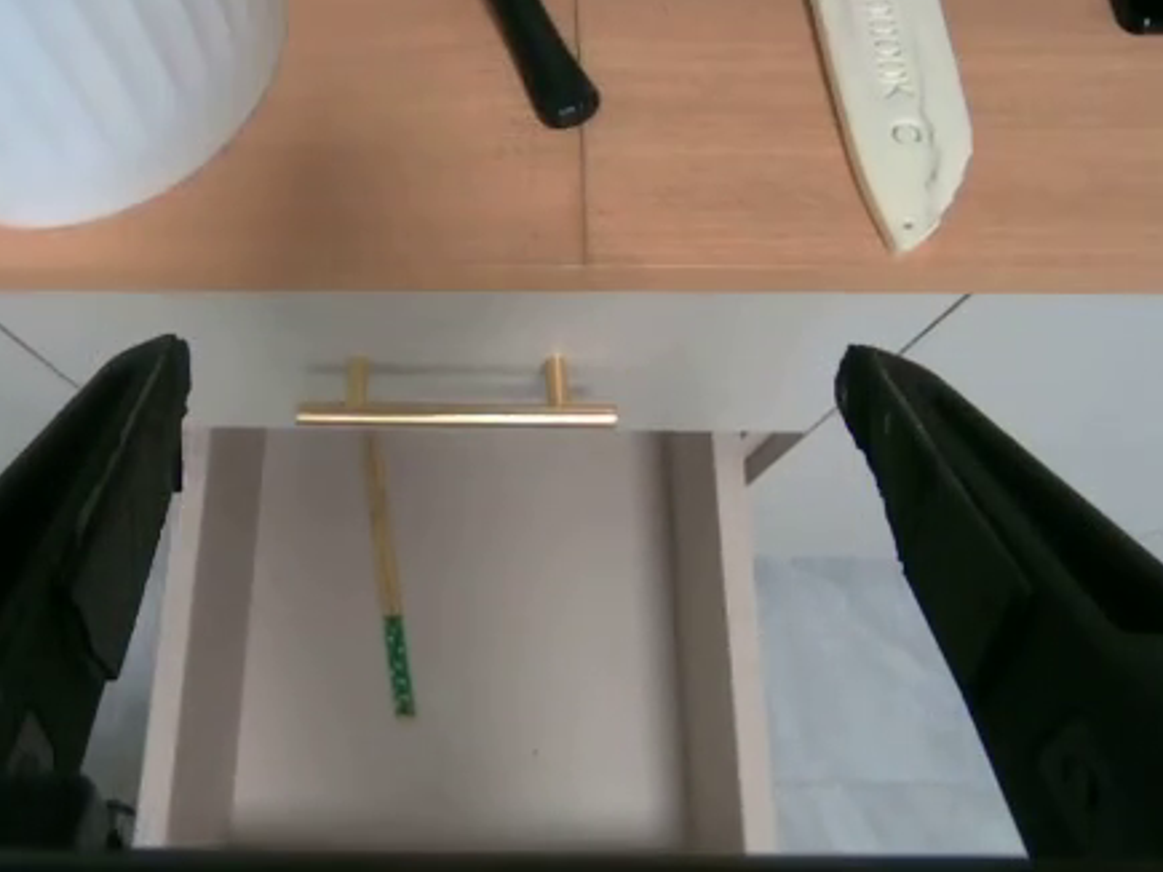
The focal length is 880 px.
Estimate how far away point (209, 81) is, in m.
0.28
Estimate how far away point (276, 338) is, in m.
0.34
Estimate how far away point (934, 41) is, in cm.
31.8
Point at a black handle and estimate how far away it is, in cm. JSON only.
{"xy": [562, 81], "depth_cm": 30.6}
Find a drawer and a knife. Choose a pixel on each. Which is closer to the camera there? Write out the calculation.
Drawer: at (581, 742), depth ≈ 62.4 cm
Knife: at (891, 60), depth ≈ 31.4 cm
Comparison: 31.4 < 62.4
Closer: knife
